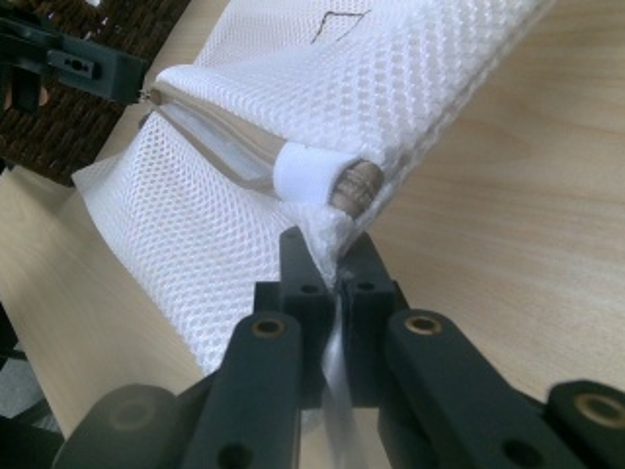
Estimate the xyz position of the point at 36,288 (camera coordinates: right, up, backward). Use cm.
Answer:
(-24.4, -4.7, -35.7)

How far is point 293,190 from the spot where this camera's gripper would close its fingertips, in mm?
21

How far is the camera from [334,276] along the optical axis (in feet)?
0.297

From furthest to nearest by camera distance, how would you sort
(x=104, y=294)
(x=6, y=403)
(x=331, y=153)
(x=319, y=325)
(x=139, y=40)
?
(x=6, y=403), (x=139, y=40), (x=104, y=294), (x=331, y=153), (x=319, y=325)

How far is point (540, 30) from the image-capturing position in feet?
0.586

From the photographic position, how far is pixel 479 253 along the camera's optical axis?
0.160 meters

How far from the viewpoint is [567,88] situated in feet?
0.537

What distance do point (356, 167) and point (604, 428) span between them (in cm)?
7.0

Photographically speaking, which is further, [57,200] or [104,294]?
[57,200]

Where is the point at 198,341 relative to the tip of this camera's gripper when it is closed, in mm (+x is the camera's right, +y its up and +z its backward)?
(-43, -32, -38)

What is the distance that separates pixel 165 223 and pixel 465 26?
14.0cm

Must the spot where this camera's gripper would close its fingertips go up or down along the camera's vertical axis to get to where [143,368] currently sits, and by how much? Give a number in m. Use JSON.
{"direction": "down", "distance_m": 0.071}

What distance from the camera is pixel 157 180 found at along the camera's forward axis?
0.206 m

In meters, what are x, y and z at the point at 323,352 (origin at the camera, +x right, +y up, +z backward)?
(0.002, -0.023, -0.084)

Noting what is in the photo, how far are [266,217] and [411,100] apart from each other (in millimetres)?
79

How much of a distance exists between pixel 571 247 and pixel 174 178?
16.5 cm

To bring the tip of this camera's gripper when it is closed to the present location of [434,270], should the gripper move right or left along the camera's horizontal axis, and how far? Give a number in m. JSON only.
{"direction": "right", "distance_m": 0.045}

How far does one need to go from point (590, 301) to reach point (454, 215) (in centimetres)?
5.4

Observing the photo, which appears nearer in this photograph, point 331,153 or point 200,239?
point 331,153

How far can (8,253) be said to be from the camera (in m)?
0.424

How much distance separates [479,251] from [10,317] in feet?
1.309

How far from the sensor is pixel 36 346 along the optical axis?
1.048 ft

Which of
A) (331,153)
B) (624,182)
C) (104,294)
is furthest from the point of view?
(104,294)

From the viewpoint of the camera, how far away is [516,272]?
150 mm

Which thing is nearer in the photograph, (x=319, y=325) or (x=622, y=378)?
(x=319, y=325)

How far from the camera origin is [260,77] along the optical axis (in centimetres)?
17.1

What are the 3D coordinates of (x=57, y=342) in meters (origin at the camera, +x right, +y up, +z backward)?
(-0.190, -0.081, -0.303)
